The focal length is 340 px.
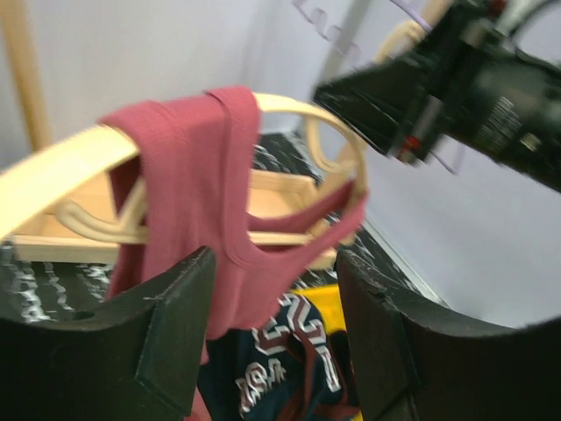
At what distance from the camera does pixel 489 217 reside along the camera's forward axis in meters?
0.739

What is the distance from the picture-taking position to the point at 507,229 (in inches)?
28.33

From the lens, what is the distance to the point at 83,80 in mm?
600

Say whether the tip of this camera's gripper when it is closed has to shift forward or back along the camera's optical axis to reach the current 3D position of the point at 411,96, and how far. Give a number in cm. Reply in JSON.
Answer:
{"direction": "forward", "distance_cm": 6.4}

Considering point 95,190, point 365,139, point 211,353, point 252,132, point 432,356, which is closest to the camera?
point 432,356

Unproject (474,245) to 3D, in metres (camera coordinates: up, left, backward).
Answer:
(-0.072, -0.444, -0.780)

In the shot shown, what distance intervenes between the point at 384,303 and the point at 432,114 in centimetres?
15.8

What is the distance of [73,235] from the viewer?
60.0 cm

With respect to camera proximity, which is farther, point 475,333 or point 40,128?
point 40,128

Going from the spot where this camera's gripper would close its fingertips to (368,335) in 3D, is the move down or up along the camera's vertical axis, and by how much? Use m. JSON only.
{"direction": "down", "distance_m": 0.018}

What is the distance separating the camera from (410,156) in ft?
0.739

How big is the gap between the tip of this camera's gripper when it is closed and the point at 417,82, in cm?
14.3

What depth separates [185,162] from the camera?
15.0 cm

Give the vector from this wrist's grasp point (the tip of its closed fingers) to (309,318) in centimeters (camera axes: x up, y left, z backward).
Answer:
(-15.0, -4.7, -39.9)

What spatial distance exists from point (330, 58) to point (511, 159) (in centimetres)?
82.2

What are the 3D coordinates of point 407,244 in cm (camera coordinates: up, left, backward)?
(-8.2, -33.8, -91.9)

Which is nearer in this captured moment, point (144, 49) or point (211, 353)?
point (211, 353)

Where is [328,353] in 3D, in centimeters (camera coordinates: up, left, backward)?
(-21.3, -7.0, -51.6)

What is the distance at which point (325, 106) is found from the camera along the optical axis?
26.4 centimetres

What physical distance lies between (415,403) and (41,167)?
0.127 m

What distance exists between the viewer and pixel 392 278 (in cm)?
80.2

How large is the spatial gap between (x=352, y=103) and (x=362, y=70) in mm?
23

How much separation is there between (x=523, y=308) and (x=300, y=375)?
22.58 inches

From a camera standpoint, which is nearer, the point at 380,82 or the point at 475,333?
the point at 475,333

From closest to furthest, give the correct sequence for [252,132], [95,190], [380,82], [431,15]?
[252,132] < [380,82] < [431,15] < [95,190]

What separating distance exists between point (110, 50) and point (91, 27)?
0.047 metres

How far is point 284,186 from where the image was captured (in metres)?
0.851
